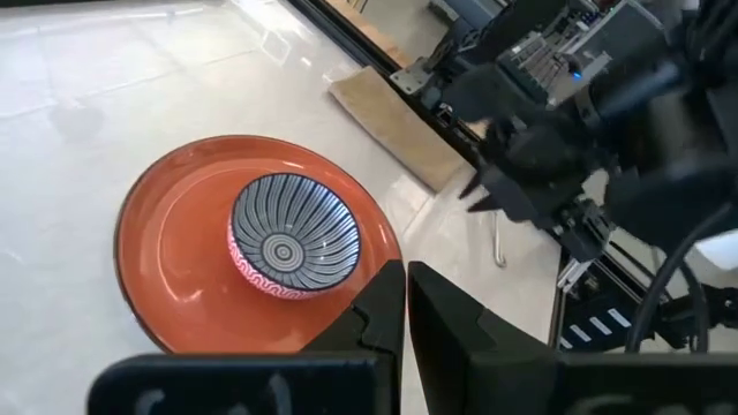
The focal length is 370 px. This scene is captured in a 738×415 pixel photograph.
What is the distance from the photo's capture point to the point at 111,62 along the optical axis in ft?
1.34

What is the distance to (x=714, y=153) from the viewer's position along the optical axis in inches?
7.26

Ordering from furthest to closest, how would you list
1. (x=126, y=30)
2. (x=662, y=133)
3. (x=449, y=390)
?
(x=126, y=30) → (x=662, y=133) → (x=449, y=390)

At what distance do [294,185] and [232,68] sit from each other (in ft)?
0.84

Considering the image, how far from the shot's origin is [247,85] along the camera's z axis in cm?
49.9

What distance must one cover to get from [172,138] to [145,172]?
0.08 meters

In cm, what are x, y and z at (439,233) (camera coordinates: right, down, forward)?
(9.6, 3.2, 52.9)

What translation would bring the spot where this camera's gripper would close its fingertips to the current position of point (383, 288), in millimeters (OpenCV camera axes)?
(-8, -2, -26)

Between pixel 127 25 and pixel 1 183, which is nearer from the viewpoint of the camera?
pixel 1 183

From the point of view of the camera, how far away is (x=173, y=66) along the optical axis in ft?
1.48

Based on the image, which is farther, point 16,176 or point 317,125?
point 317,125

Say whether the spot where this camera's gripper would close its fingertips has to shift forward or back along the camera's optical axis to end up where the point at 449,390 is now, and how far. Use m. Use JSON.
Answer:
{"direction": "back", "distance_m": 0.042}

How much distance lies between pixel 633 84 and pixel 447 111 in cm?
44.5

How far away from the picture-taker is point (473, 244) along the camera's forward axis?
21.73 inches

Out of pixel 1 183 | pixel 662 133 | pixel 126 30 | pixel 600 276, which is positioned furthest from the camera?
pixel 600 276

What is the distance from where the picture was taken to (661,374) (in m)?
0.04

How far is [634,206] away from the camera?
0.692ft

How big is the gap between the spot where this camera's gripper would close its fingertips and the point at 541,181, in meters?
0.20

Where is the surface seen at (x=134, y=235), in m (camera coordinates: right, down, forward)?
(-0.186, 0.019, 0.290)

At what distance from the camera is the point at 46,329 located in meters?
0.25

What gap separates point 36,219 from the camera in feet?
0.94

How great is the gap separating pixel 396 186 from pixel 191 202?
28.1cm

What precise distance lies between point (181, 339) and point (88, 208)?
145 millimetres

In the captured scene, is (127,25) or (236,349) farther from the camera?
(127,25)

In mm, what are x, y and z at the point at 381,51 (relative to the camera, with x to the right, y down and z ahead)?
(18, -315, 735)

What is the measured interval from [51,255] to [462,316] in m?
0.33

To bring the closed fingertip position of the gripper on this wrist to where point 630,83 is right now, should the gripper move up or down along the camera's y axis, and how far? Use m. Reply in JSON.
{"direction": "up", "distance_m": 0.102}
